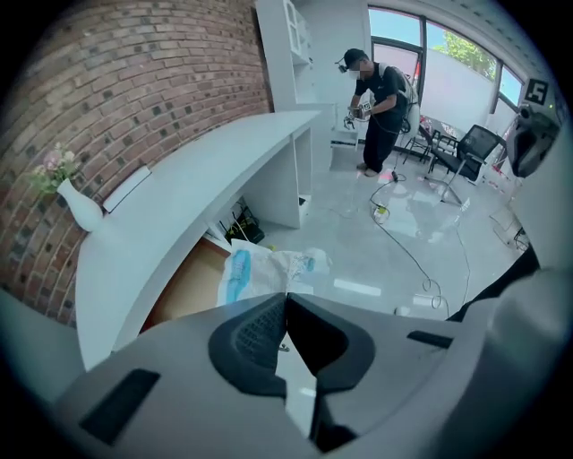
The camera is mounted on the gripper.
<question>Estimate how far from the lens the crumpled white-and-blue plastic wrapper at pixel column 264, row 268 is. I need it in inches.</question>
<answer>roughly 5.2 inches</answer>
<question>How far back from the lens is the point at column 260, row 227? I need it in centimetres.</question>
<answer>roughly 124.9 centimetres</answer>
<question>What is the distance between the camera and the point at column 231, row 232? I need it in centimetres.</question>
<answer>roughly 114.0 centimetres</answer>
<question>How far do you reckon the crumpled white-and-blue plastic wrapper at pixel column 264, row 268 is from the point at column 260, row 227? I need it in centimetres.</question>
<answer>roughly 114.3 centimetres</answer>
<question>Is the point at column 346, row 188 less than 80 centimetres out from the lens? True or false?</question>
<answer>false</answer>
